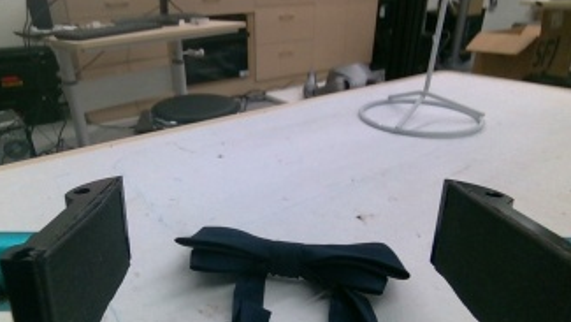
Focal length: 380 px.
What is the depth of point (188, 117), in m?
1.225
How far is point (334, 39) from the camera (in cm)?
335.2
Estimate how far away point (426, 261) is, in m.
0.224
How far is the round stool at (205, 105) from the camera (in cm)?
134.3
